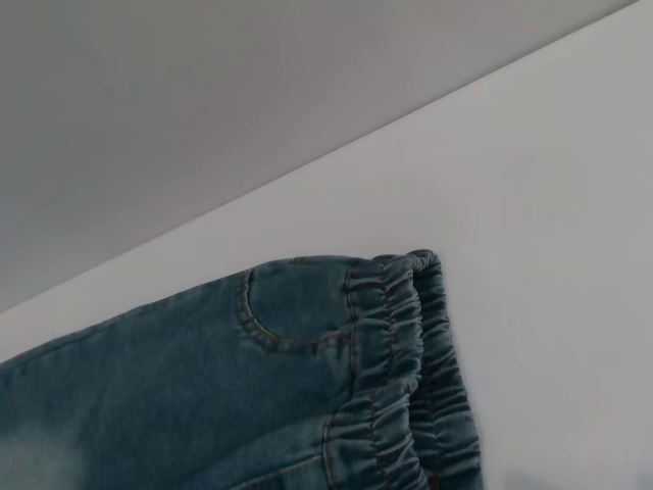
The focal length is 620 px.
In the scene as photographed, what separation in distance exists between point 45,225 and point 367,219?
0.277m

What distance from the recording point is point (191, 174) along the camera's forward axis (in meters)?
0.506

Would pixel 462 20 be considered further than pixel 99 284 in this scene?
No

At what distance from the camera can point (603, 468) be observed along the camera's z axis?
0.983ft

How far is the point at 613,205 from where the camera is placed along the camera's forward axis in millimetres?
372

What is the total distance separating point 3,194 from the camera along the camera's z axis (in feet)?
1.582

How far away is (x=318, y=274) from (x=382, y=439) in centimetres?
14.0

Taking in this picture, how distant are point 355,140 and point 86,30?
0.739 feet

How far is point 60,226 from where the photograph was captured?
0.534 m

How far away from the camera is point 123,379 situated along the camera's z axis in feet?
1.631

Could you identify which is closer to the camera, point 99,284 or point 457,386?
point 457,386

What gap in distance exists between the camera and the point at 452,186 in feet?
1.451

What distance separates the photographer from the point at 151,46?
38.5 cm

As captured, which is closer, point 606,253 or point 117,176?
point 606,253

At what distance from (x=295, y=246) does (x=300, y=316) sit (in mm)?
75

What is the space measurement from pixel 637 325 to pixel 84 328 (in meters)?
0.457

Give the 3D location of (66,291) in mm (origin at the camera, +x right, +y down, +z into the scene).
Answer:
(-264, 44, 616)

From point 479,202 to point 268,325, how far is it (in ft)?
0.563

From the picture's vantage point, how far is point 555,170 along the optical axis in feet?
1.331

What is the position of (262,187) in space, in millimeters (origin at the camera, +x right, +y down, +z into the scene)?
(-63, -53, 547)

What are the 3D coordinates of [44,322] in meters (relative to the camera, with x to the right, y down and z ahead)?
(-0.282, 0.073, 0.608)
